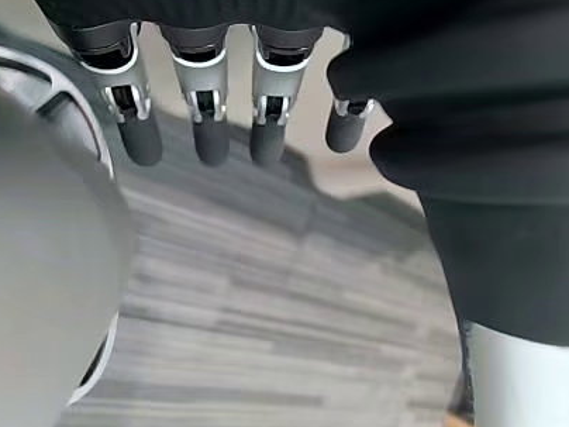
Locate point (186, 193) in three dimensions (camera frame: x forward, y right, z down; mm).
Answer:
(648, -152, -30)

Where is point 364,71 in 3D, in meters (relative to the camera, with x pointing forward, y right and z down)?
(0.065, 0.011, -0.021)

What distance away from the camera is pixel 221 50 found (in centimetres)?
14.8

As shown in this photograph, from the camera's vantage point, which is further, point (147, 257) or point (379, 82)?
point (147, 257)

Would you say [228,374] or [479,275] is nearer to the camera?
[479,275]

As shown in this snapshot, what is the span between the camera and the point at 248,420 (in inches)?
29.48

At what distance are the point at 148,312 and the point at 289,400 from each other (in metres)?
0.336

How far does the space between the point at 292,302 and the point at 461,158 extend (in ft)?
2.395

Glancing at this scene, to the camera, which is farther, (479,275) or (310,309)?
(310,309)

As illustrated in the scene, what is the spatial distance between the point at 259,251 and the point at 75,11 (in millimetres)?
647

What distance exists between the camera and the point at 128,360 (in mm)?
627

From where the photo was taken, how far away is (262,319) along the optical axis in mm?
746

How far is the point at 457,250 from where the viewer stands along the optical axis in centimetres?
7.4

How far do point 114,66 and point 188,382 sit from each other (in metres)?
0.656

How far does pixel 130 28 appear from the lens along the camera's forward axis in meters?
0.117

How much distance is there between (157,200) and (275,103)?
497 millimetres

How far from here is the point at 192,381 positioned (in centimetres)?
68.8

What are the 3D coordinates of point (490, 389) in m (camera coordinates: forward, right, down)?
(0.078, 0.037, 0.032)

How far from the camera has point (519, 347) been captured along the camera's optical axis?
71 millimetres

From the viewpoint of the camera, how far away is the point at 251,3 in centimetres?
8.0

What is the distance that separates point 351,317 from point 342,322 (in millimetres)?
21
